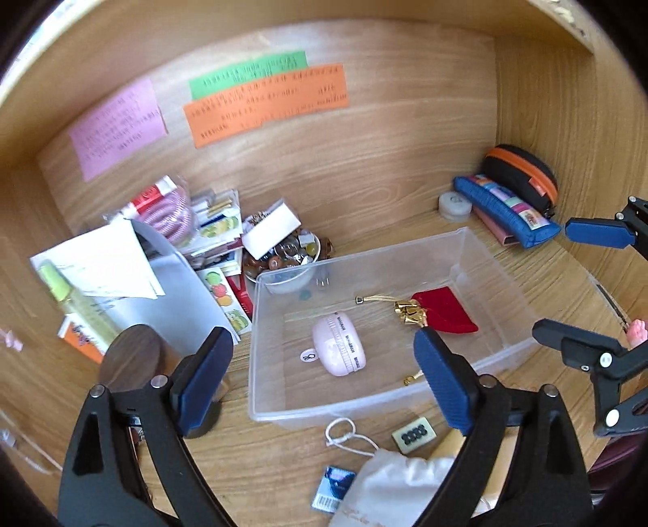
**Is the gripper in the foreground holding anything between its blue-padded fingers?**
No, its fingers are open and not gripping anything.

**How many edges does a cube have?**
A cube has twelve edges.

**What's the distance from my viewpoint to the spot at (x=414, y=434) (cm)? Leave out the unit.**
16.9

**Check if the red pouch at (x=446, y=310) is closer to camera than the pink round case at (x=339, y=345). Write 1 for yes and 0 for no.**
0

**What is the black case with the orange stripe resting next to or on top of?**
A blue zippered pouch

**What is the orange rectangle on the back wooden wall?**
It is a strip of paper with handwriting on it.

